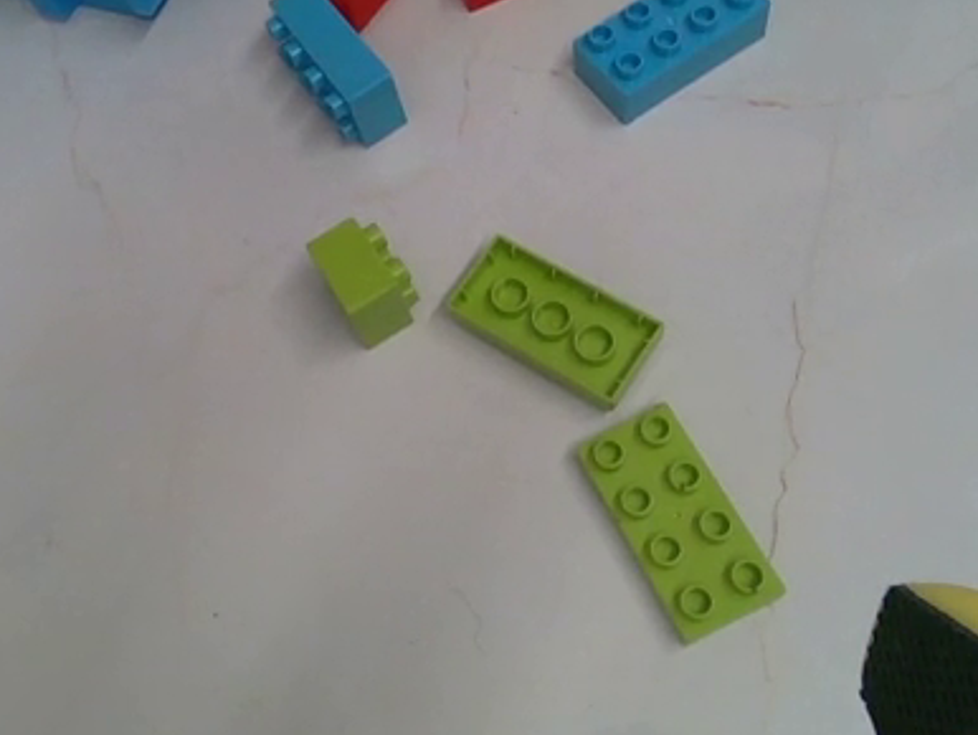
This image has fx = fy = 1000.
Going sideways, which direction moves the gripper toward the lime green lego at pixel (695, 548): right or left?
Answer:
right
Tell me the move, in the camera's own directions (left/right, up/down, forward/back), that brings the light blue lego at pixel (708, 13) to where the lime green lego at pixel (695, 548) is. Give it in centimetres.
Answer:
left by 2.8 centimetres / down by 17.1 centimetres / back by 6.8 centimetres
